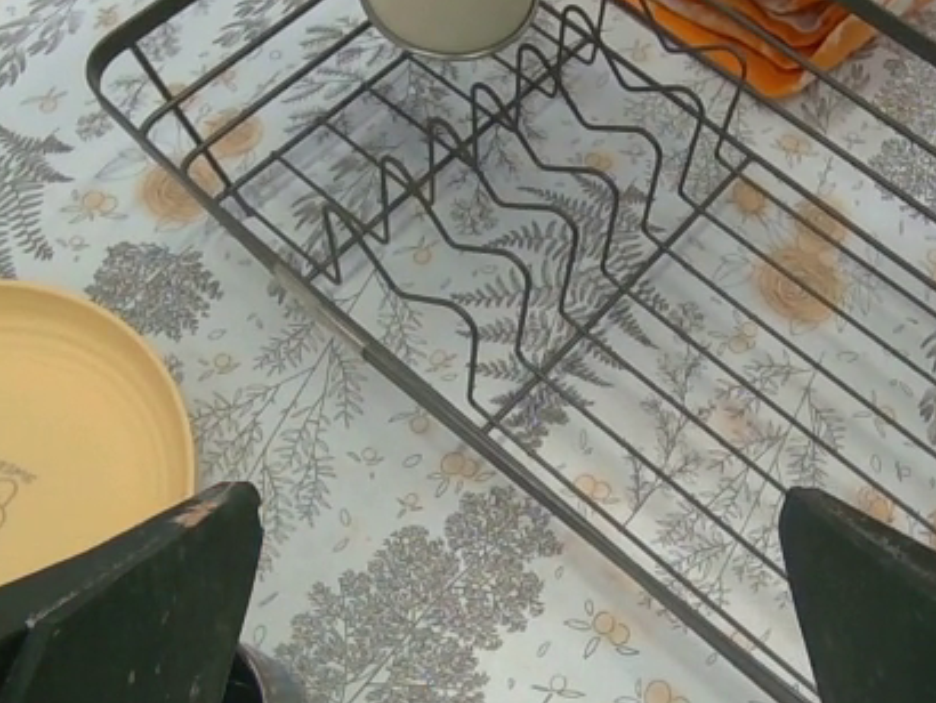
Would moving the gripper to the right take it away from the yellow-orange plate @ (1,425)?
Yes
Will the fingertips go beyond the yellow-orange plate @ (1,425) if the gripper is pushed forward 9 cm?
No
